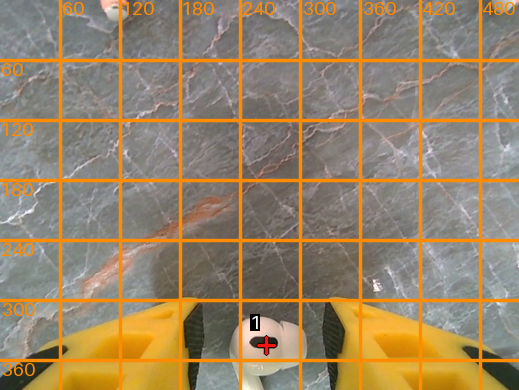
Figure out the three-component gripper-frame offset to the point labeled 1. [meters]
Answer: 0.001 meters to the right, 0.005 meters down, 0.008 meters back
